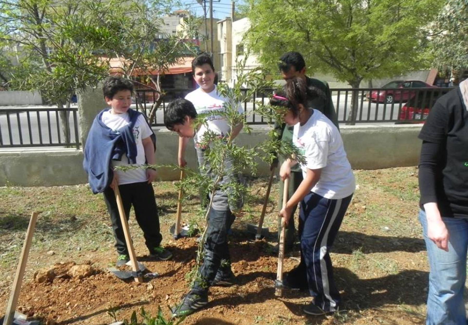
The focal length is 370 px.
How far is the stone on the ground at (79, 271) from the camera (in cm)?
303.5
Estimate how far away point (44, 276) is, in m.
2.988
